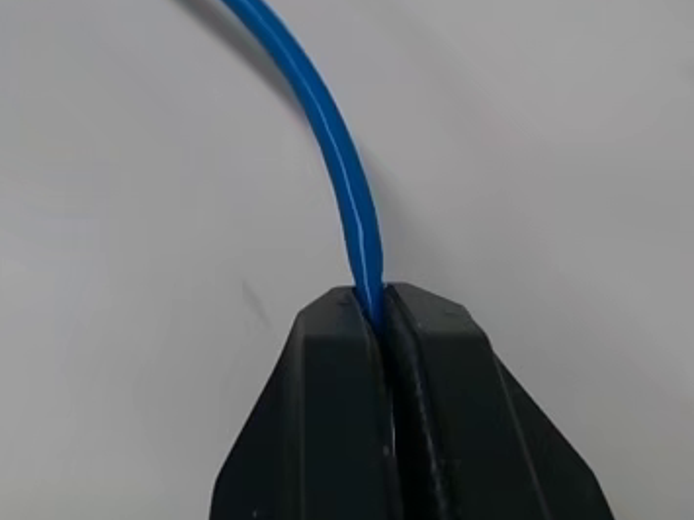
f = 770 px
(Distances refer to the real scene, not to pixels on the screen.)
Straight-line distance, the spot at (460, 472) to the spot at (272, 28): 0.069 m.
Straight-line distance, the spot at (217, 513) to the spot at (434, 302): 0.034 m.
Straight-line distance, the spot at (313, 434) to the spot at (433, 419): 0.011 m.
The z-distance from the camera to the spot at (434, 302) is 0.086 m.
Of the spot at (272, 28) and the spot at (460, 472), the camera is closer to the spot at (460, 472).
Taking the spot at (217, 513) as the reference, the spot at (362, 268) is farther away by 0.031 m.
Looking through the camera, the spot at (433, 419) is about 0.069 m away.
